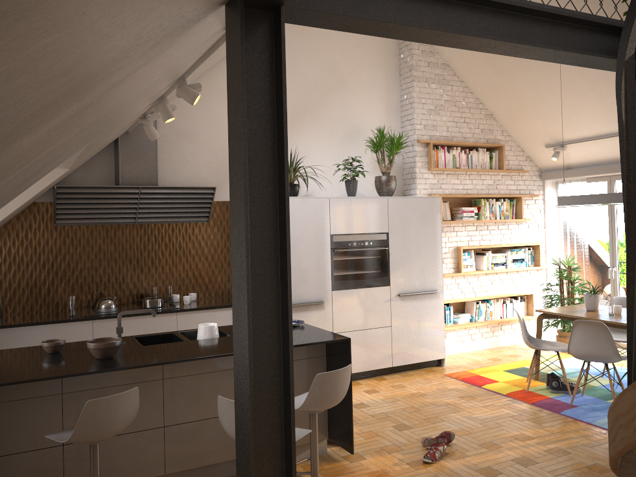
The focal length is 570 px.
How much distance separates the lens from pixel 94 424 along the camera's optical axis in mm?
2909

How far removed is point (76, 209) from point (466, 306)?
507cm

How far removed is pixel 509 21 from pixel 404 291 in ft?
15.2

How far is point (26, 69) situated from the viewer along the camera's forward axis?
771 mm

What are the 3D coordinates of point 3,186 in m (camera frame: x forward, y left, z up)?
(2.03, 1.12, 0.18)

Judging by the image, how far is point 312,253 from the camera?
599 centimetres

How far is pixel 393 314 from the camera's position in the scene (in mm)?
6465

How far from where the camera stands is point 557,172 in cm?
791

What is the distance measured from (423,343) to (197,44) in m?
5.10

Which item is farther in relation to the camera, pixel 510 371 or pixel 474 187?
pixel 474 187

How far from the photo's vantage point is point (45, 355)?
369cm

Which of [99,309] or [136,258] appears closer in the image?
[99,309]

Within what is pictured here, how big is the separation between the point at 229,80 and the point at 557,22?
1.39m

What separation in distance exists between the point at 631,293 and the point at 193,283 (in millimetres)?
4994

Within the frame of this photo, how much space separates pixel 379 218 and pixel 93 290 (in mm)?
3087

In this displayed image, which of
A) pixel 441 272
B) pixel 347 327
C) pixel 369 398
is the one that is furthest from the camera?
pixel 441 272

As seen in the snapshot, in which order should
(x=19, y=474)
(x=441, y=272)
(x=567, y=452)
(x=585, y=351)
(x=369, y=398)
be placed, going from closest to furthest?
(x=19, y=474), (x=567, y=452), (x=585, y=351), (x=369, y=398), (x=441, y=272)

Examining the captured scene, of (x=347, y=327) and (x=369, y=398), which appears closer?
(x=369, y=398)

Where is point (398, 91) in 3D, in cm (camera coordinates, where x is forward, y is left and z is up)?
(742, -105, 191)

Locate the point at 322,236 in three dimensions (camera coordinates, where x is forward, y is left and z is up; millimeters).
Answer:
(6051, -48, 25)

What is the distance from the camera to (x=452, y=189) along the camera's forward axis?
24.5 ft

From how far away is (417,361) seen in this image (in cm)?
663

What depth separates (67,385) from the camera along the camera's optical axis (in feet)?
11.5
